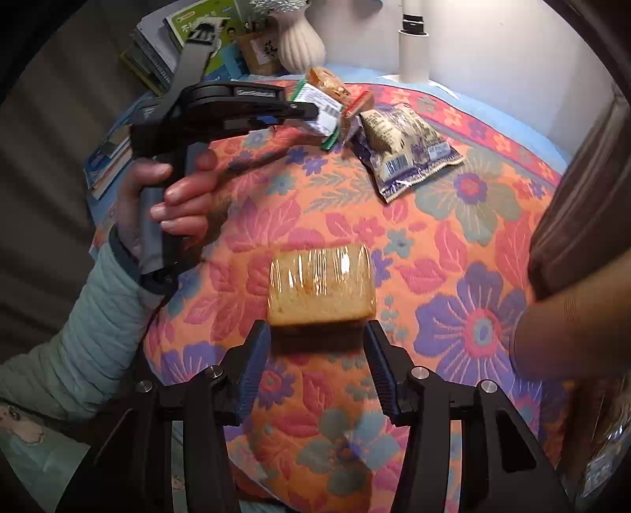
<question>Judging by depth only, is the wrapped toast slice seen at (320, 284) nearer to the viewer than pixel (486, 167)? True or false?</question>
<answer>true</answer>
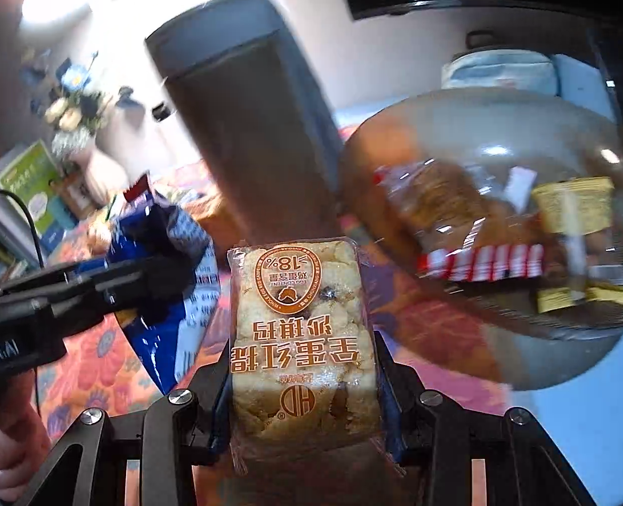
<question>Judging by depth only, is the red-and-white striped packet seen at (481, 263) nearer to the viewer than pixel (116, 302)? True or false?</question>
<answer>false</answer>
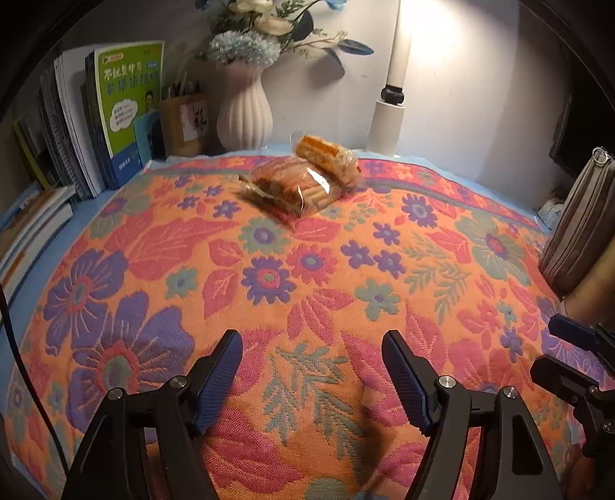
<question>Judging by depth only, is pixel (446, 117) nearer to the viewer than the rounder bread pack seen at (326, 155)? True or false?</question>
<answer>false</answer>
